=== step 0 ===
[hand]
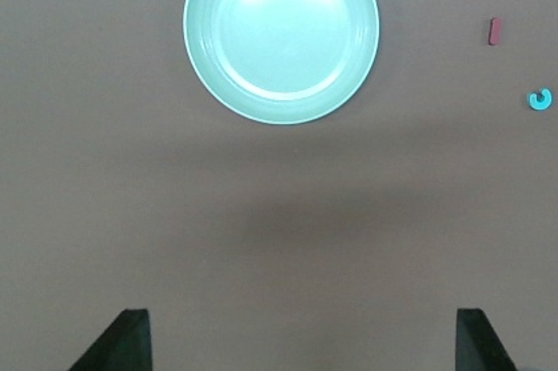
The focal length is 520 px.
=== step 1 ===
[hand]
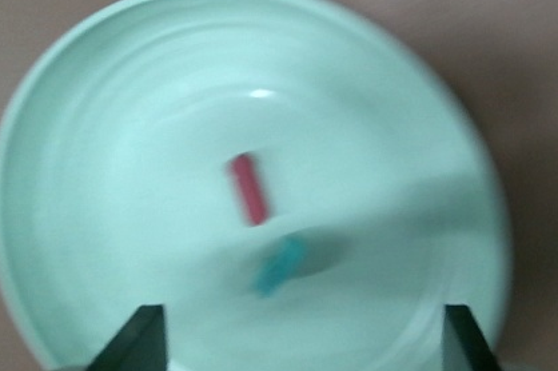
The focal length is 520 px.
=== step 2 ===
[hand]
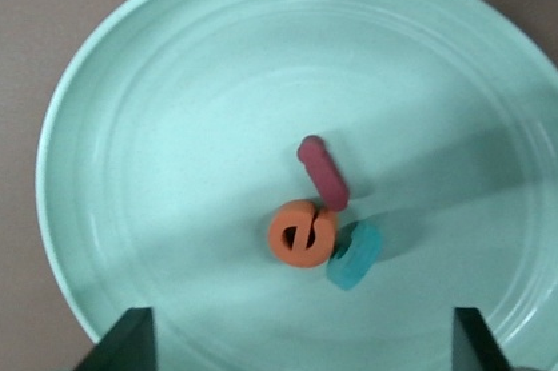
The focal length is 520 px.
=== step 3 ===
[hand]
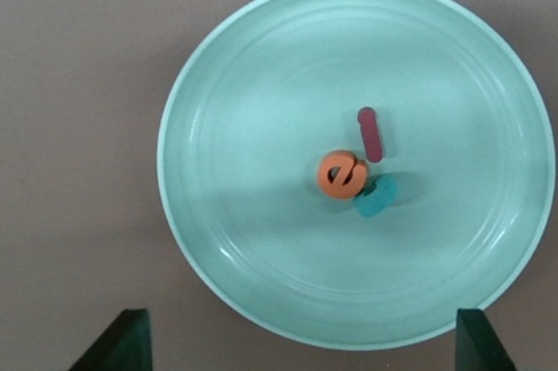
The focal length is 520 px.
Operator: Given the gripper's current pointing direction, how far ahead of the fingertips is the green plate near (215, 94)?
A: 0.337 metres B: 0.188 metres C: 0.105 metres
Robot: C
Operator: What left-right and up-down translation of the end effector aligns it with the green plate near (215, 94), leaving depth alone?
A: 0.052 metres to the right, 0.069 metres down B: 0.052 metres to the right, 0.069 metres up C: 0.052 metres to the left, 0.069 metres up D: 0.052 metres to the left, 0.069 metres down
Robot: C
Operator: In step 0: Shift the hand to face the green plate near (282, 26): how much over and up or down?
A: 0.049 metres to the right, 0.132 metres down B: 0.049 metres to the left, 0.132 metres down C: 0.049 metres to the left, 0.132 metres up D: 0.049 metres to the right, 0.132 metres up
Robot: C
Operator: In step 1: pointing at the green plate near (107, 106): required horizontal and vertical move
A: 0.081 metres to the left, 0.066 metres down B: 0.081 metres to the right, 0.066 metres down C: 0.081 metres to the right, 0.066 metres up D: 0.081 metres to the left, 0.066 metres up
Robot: D
